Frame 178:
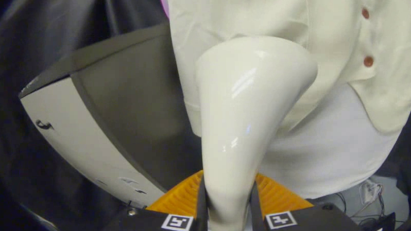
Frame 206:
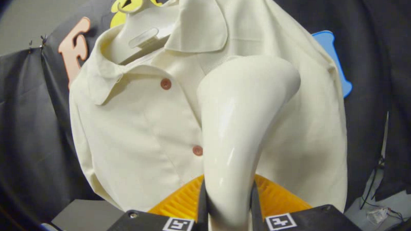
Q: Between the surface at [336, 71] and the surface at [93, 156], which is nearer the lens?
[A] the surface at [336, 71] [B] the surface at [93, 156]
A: [A]
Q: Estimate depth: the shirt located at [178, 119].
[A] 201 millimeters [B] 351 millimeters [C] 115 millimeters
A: [A]
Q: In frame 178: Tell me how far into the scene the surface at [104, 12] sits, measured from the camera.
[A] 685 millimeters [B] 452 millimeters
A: [B]
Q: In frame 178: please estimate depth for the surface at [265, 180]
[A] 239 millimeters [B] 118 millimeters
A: [B]
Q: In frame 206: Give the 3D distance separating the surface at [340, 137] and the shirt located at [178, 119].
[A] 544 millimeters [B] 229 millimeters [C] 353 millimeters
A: [B]
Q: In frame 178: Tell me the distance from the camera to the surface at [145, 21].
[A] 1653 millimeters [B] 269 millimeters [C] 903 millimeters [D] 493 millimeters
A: [D]
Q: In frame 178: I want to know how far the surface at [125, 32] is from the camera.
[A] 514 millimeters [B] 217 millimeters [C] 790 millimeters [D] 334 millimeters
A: [A]
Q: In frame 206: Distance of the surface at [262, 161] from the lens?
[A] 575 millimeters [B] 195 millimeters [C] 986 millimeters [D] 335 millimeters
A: [B]
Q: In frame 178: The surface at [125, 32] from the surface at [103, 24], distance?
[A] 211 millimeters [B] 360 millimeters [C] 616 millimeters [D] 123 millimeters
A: [D]
